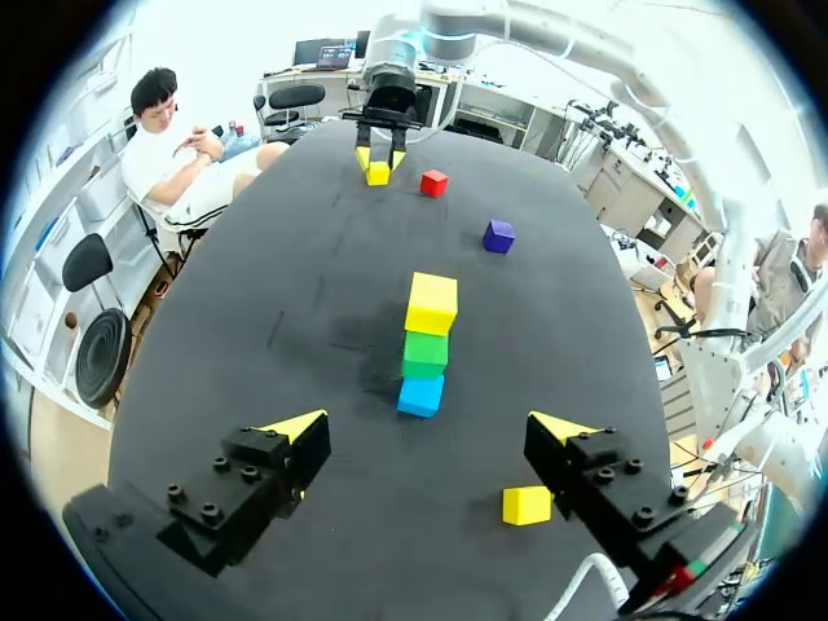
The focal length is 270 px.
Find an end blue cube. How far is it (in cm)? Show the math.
Position in the image: (421, 395)
Opposite edges: (402, 389), (440, 397)
Size in the image = sqrt((440 - 402)**2 + (397 - 389)**2) = 39 px
Actual size ~ 3.0 cm
Depth = focal length * actual size / size in the image = 270 * 3.0 / 39 = 20.8 cm
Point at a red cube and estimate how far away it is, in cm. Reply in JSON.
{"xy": [435, 181], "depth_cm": 37.5}
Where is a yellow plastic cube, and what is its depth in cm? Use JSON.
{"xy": [378, 174], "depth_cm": 37.8}
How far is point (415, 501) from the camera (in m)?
0.180
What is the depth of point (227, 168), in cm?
74.1
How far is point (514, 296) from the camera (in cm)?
31.2
